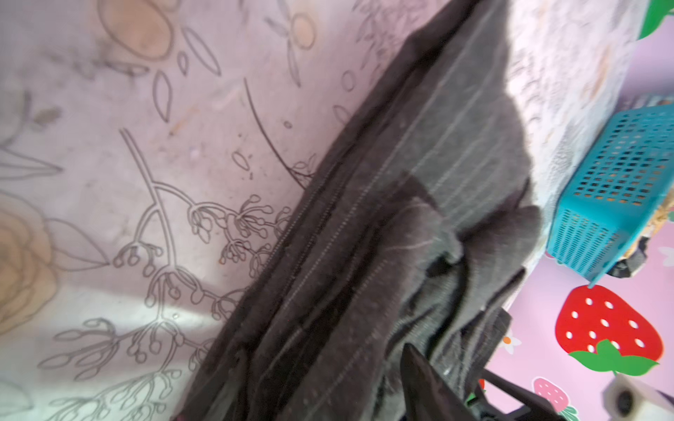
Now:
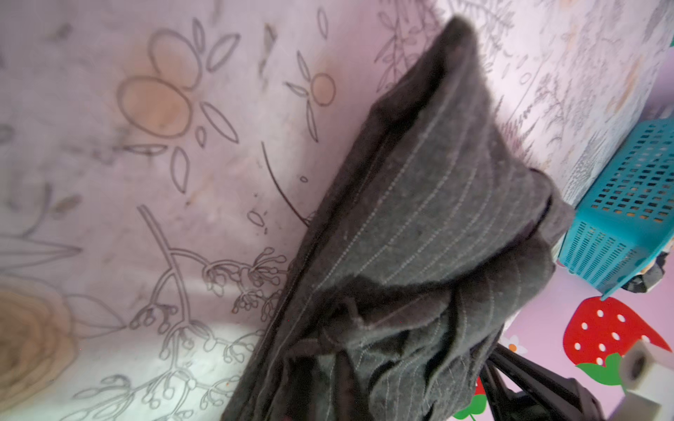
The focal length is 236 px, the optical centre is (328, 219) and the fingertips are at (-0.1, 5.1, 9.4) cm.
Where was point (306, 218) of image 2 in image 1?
[292, 168]
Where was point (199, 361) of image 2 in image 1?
[186, 314]
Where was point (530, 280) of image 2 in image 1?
[527, 235]
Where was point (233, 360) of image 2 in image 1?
[221, 317]
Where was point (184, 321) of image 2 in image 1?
[170, 266]
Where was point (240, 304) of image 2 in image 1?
[227, 255]
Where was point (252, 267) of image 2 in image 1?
[239, 215]
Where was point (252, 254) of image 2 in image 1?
[238, 200]
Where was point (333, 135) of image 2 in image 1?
[315, 81]
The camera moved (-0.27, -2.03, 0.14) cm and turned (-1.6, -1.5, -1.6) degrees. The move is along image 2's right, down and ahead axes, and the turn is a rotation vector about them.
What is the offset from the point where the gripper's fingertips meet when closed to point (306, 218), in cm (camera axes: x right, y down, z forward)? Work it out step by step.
Same point in image 1: (292, 168)
Lens distortion: small
Corrected for the turn = (292, 168) rotated by (1.6, 1.5, 1.6) degrees = (300, 160)
Disparity in y = 160 - 218 = -58 px
Pixels from centre = 160 - 219 = -59 px
Depth = (focal length × move down - pixels from centre × move ahead) / disparity = (236 × (-2.03) - (-59) × 0.14) / (-58) = (-479.08 - (-8.26)) / (-58) = -470.82 / (-58) = 8.1 cm
Right of the camera = (x - centre x) × depth / focal length = (306 - 328) × 8.1 / 236 = -0.8 cm
Down from the camera = (y - centre y) × depth / focal length = (218 - 219) × 8.1 / 236 = 0.0 cm
From the fingertips = (right, down, depth) - fingertips = (-0.8, 0.0, 8.1) - (-0.1, 5.1, 9.4) = (-0.7, -5.1, -1.3) cm
Between the fingers? no
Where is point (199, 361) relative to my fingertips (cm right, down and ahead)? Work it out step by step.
Same point in image 1: (186, 314)
Lens distortion: small
Corrected for the turn = (186, 314) rotated by (1.6, 1.5, 1.6) degrees = (193, 301)
Disparity in y = 301 - 361 = -60 px
Pixels from centre = 301 - 219 = 82 px
Depth = (focal length × move down - pixels from centre × move ahead) / disparity = (236 × (-2.03) - 82 × 0.14) / (-60) = (-479.08 - 11.48) / (-60) = -490.56 / (-60) = 8.2 cm
Right of the camera ≈ -4.5 cm
Down from the camera ≈ 4.6 cm
From the fingertips = (right, down, depth) - fingertips = (-4.5, 4.6, 8.2) - (-0.1, 5.1, 9.4) = (-4.4, -0.5, -1.2) cm
Between the fingers? maybe
